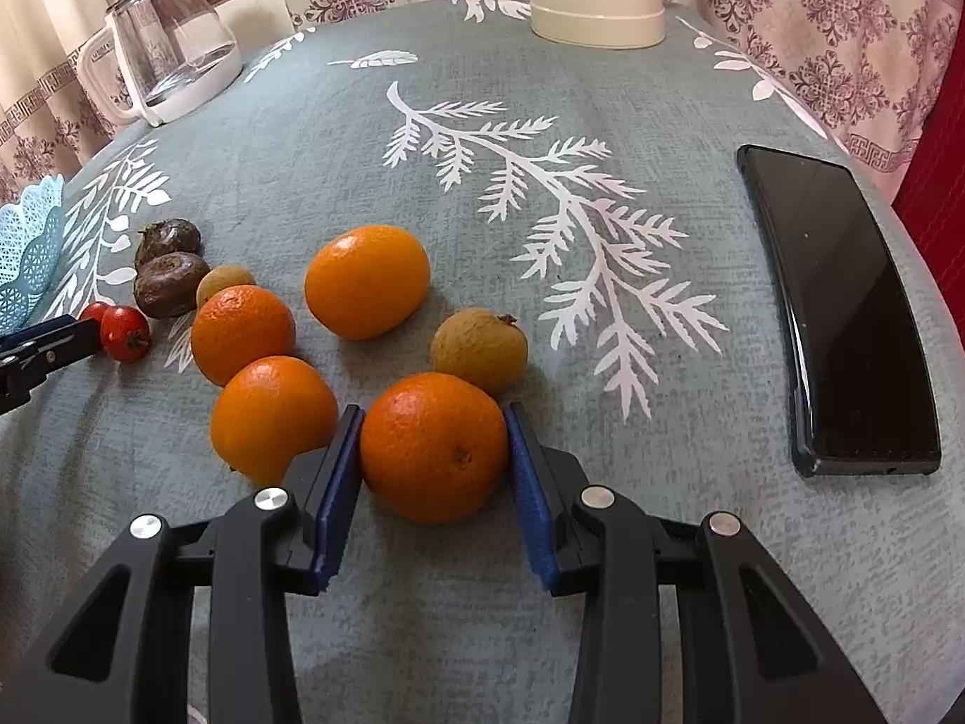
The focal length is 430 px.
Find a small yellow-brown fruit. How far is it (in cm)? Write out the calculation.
Position in the image: (482, 347)
Endpoints: (438, 328), (526, 366)
Span in the image = sqrt((526 - 438)**2 + (366 - 328)**2) = 96 px
Actual span ~ 2.8 cm
Distance = focal length * actual span / span in the image = 430 * 2.8 / 96 = 12.5 cm
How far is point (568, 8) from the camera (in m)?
0.280
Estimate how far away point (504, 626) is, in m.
0.088
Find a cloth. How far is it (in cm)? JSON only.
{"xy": [436, 646], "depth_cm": 8.7}
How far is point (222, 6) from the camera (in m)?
0.537
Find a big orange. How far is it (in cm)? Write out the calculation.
Position in the image: (432, 437)
Endpoints: (361, 455), (506, 440)
Span in the image = sqrt((506 - 361)**2 + (455 - 440)**2) = 146 px
Actual span ~ 3.6 cm
Distance = focal length * actual span / span in the image = 430 * 3.6 / 146 = 10.6 cm
